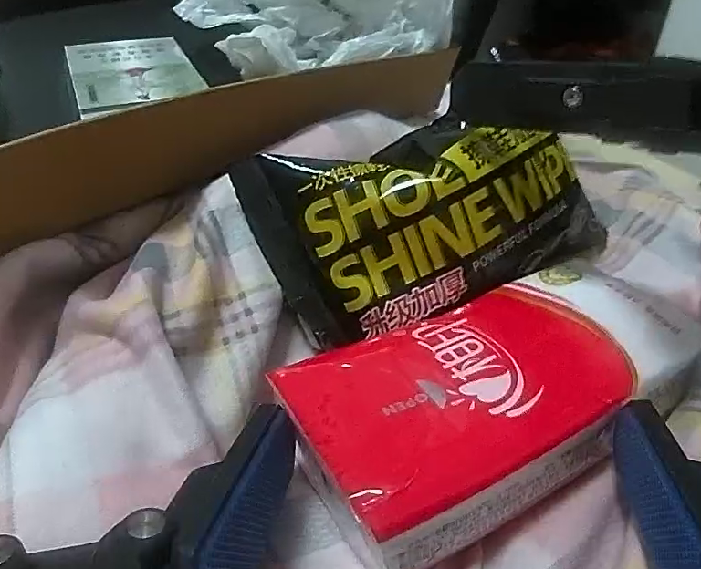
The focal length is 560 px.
pixel (659, 110) z distance from camera (metres): 0.094
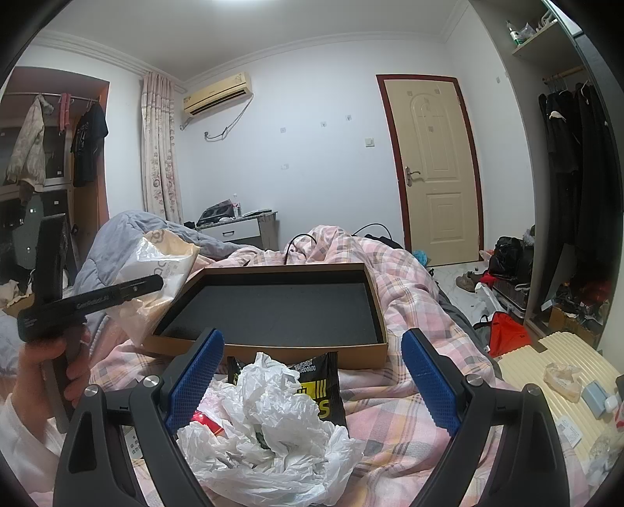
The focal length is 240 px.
pixel (208, 366) z distance from camera (metres): 0.090
